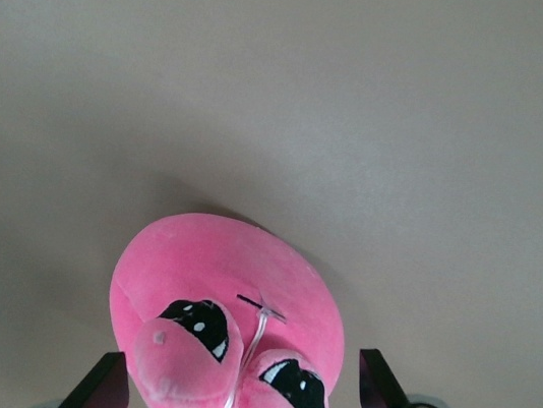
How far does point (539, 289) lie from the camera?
1.161 feet

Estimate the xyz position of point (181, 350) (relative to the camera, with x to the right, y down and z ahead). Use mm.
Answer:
(-42, 68, 180)

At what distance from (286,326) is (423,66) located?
0.243 metres

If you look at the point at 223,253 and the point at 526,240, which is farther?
the point at 526,240

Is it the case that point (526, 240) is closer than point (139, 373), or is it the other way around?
point (139, 373)

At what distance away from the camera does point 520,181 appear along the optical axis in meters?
0.342

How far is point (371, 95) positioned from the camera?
333 millimetres

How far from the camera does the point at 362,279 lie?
353mm

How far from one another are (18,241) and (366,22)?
357mm

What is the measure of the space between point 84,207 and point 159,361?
0.704 ft

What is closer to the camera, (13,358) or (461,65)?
(461,65)

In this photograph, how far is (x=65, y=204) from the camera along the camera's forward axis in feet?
1.132

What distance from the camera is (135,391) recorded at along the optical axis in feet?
1.203

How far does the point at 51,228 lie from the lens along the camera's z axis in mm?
348

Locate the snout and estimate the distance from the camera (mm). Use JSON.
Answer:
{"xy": [181, 366], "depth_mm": 176}

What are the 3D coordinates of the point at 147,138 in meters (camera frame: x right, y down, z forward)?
(-0.106, -0.056, 0.338)

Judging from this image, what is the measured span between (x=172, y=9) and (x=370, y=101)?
0.180 meters

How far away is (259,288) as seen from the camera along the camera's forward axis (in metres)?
0.235
